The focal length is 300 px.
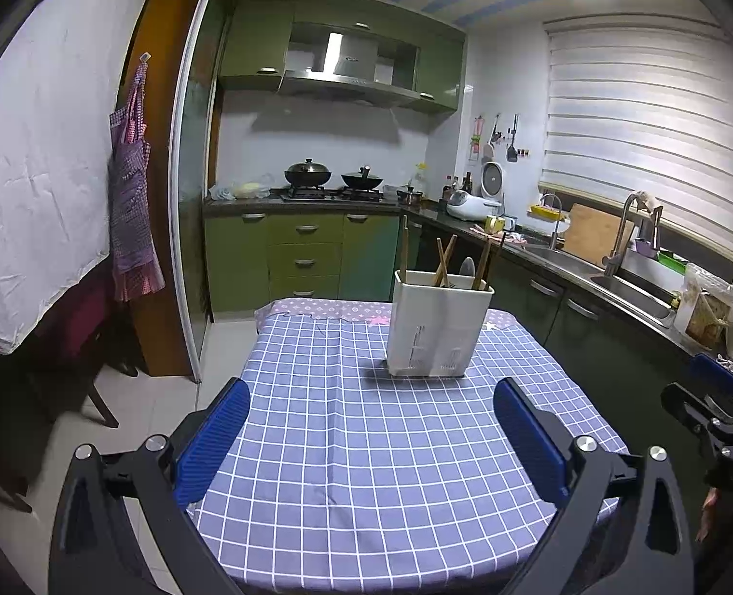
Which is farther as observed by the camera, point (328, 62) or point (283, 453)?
point (328, 62)

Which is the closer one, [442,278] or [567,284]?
[442,278]

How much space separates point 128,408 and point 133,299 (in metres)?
0.540

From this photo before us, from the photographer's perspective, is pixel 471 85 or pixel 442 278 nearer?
pixel 442 278

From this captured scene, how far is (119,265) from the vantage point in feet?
2.947

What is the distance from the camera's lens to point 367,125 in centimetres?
212.3

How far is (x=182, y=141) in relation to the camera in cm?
100.2

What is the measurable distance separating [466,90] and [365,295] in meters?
1.834

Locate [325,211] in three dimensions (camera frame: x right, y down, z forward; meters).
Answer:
(-0.254, -0.534, 1.793)

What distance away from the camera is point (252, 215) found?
5.368 feet

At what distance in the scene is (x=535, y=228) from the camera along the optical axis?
1542 mm

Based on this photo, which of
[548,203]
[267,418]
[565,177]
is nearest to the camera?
[267,418]

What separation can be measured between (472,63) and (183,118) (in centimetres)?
212.6

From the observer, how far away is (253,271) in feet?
5.870

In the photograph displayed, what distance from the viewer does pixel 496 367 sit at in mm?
507

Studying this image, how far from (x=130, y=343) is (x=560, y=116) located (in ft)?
9.110

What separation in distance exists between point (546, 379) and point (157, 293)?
4.798 feet

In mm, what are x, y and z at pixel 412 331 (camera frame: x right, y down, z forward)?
(67, 50, 431)

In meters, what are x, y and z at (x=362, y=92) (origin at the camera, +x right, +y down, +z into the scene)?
(-0.032, -1.428, 1.711)

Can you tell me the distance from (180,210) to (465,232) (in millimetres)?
1345

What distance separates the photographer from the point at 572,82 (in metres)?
1.096

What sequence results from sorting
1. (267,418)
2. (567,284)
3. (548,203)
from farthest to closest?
(548,203)
(567,284)
(267,418)

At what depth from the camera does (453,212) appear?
68.33 inches
